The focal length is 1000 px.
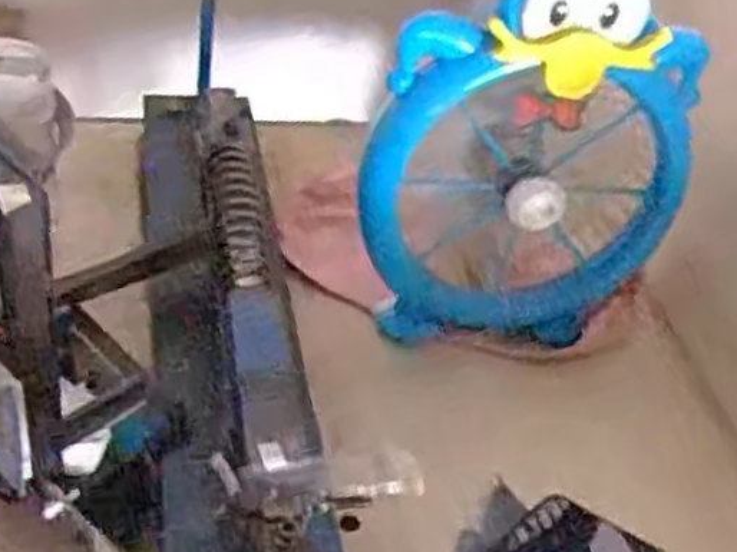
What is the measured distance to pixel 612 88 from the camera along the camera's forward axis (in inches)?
27.01

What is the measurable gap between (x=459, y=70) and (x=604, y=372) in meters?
0.26

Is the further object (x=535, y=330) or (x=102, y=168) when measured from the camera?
(x=102, y=168)

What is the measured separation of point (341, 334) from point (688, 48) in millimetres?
318

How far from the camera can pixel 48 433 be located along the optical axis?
515 mm

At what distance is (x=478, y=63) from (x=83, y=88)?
0.81 metres

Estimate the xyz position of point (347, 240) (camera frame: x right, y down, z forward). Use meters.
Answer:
(-0.020, -0.032, 0.899)

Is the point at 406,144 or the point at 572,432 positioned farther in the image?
the point at 572,432

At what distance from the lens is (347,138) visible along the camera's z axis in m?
1.02

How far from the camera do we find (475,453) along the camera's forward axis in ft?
2.56

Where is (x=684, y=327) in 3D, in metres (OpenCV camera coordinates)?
(0.225, 0.037, 0.747)

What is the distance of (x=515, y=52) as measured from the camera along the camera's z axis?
0.65 m

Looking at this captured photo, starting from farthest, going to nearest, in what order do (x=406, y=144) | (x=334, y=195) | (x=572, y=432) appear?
(x=334, y=195)
(x=572, y=432)
(x=406, y=144)

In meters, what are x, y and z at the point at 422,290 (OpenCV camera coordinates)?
(0.040, 0.011, 0.781)

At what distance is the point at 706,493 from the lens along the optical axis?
736 mm

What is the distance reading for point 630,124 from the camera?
27.92 inches

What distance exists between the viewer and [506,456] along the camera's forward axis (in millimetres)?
776

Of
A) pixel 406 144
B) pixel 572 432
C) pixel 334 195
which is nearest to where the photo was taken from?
pixel 406 144

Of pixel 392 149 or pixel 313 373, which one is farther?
pixel 313 373

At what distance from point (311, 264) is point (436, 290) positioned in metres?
0.16

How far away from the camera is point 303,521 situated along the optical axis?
0.44 metres

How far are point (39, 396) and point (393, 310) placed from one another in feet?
1.11

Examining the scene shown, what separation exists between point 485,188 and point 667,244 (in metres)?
0.14
